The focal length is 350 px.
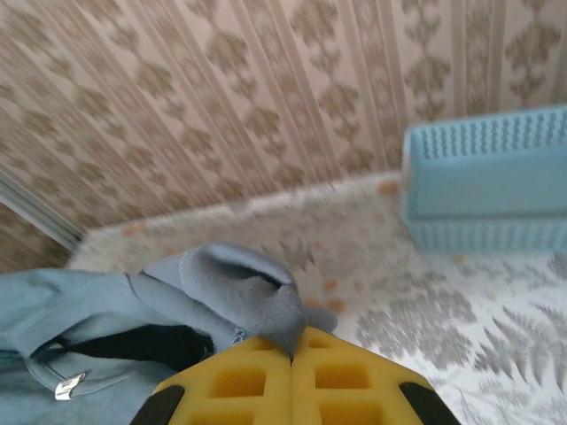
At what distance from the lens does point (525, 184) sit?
0.521 m

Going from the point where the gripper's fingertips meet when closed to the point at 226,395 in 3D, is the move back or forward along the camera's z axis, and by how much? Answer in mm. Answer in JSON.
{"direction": "back", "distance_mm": 22}

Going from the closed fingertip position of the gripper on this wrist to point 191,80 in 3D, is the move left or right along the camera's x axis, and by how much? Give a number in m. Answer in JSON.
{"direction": "left", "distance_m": 0.158}

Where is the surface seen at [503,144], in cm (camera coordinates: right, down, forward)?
(35.1, -10.9, 55.3)

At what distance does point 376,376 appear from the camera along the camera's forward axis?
0.214 ft

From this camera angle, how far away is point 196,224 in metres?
0.761

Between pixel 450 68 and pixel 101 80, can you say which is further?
pixel 101 80

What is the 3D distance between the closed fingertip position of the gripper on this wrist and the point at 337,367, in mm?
24

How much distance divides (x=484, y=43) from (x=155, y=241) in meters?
0.713

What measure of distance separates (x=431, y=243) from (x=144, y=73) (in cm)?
52.7

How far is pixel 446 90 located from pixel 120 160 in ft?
2.094

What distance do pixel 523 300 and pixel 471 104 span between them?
12.48 inches

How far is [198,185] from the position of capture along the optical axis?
76.5 centimetres

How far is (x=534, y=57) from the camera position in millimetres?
497

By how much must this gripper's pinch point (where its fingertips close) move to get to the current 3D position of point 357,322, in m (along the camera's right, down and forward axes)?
(0.100, 0.121, 0.395)

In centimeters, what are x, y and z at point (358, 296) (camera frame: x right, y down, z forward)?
(10.7, 12.5, 51.4)

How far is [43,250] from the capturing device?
871 mm

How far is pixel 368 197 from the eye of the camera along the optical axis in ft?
2.059

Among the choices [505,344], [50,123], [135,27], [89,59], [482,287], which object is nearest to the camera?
[505,344]

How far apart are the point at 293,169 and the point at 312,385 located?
2.135 ft

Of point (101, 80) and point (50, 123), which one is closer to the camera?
point (101, 80)

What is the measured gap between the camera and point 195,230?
0.749m

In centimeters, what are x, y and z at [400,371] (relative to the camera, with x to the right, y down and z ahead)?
(2.2, 3.1, 6.7)

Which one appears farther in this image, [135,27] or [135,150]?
[135,150]

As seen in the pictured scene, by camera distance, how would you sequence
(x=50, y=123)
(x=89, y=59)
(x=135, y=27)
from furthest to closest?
1. (x=50, y=123)
2. (x=89, y=59)
3. (x=135, y=27)

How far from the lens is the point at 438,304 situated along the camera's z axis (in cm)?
46.4
